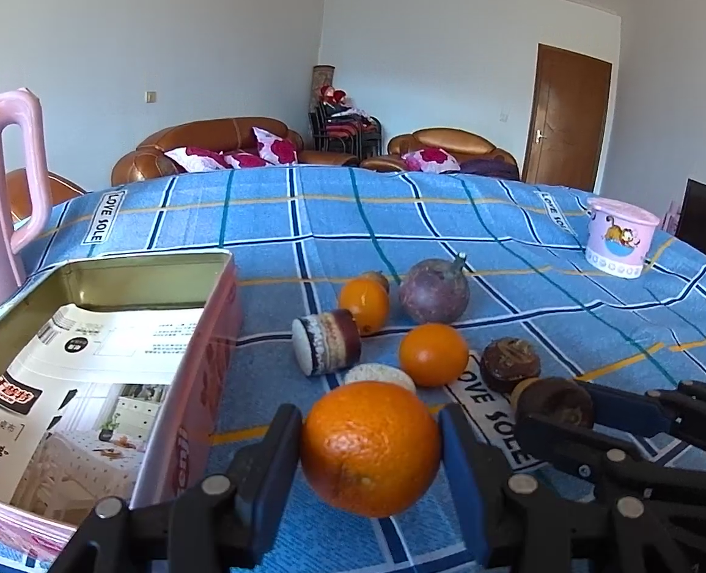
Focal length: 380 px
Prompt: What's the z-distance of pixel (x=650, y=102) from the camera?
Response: Roughly 242.1 cm.

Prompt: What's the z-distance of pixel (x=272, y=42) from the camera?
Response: Roughly 321.9 cm.

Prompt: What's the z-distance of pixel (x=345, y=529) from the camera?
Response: Roughly 11.9 cm.

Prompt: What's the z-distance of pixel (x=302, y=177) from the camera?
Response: Roughly 45.7 cm.

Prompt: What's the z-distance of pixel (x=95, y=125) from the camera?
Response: Roughly 184.8 cm.

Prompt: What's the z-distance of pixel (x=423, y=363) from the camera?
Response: Roughly 18.9 cm.

